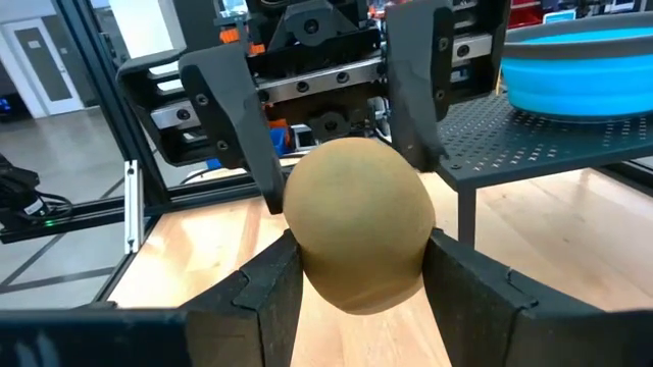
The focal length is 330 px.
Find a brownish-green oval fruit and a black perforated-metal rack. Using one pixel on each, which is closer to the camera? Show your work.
Brownish-green oval fruit: at (357, 200), depth ~ 9.2 cm
Black perforated-metal rack: at (508, 146), depth ~ 31.4 cm
Depths: 9.2 < 31.4
Closer: brownish-green oval fruit
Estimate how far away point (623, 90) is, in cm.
28.9
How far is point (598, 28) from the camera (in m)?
0.418
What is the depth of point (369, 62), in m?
0.156
